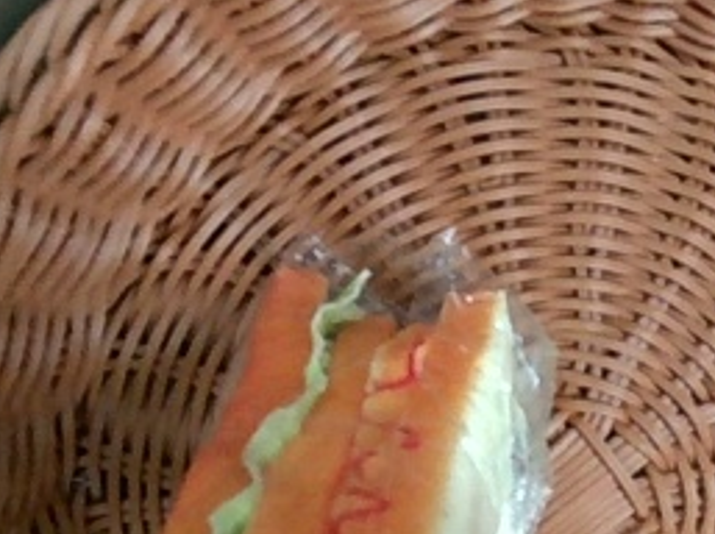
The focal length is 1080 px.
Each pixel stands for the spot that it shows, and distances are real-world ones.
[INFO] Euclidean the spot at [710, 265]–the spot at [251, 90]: 113 millimeters
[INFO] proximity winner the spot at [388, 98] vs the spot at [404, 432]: the spot at [404, 432]
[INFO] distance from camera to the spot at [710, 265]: 249 millimeters
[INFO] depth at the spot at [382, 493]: 167 millimeters
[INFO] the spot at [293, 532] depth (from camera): 163 millimeters
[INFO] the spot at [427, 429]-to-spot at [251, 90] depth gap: 57 millimeters
